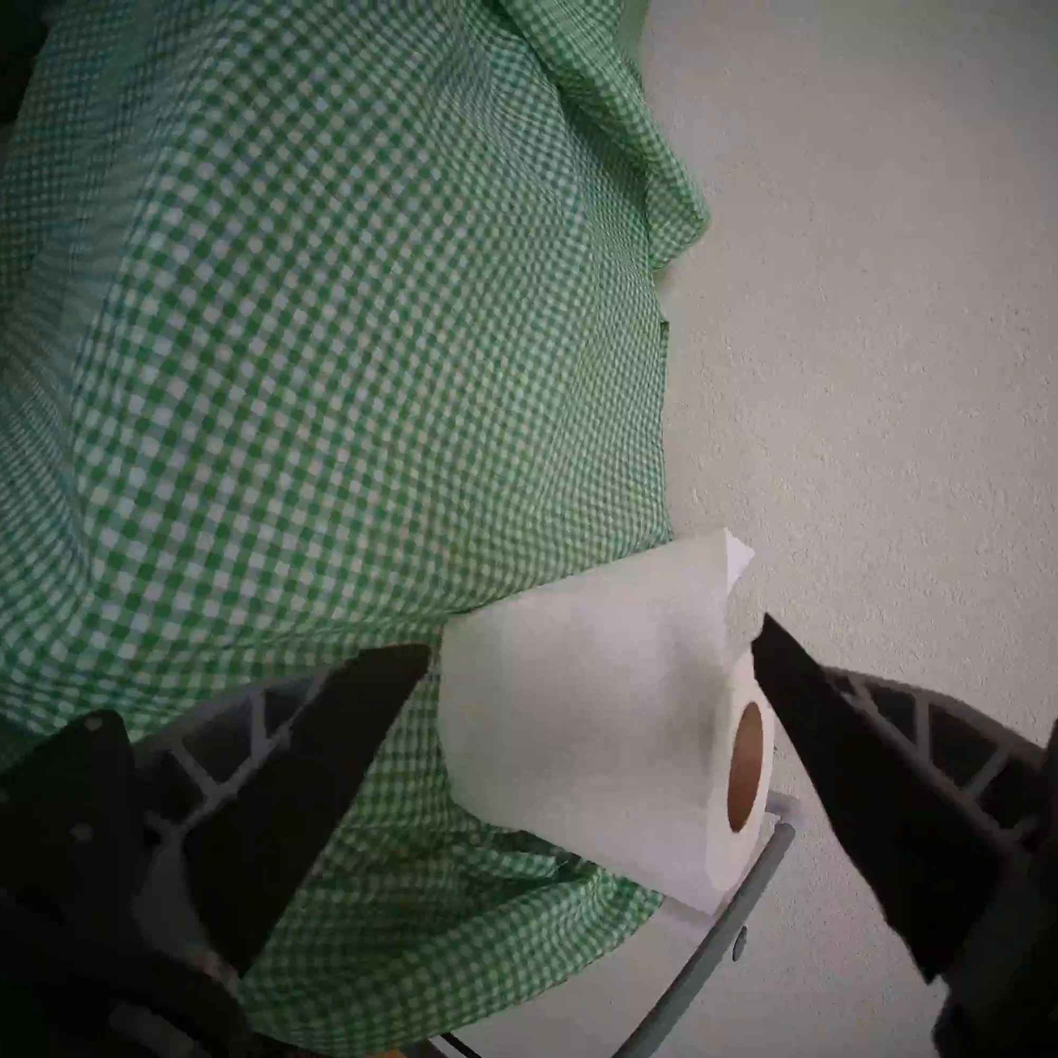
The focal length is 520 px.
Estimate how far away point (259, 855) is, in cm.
6.1
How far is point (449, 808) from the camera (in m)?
0.183
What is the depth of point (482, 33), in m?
0.212
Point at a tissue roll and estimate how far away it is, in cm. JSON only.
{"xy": [615, 724], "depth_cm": 16.1}
